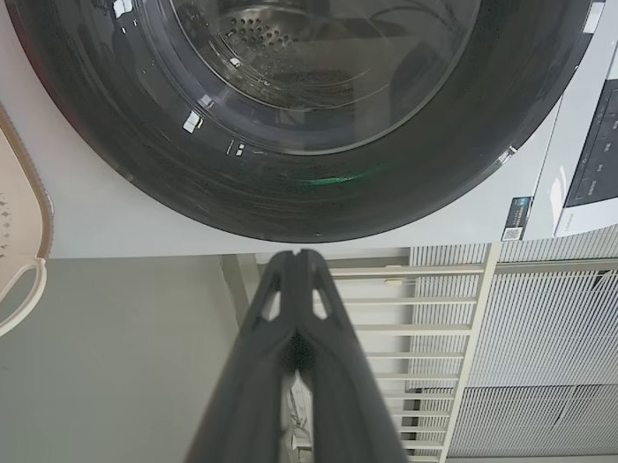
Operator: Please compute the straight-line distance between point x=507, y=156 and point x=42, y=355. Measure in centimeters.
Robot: 78.3 cm
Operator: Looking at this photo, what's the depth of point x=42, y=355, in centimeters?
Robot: 73.0 cm
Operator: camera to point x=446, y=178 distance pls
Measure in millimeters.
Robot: 439 mm
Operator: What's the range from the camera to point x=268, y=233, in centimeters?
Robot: 48.3 cm
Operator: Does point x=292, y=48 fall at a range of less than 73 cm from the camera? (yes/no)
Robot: Yes
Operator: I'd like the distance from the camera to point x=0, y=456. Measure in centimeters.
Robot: 63.4 cm
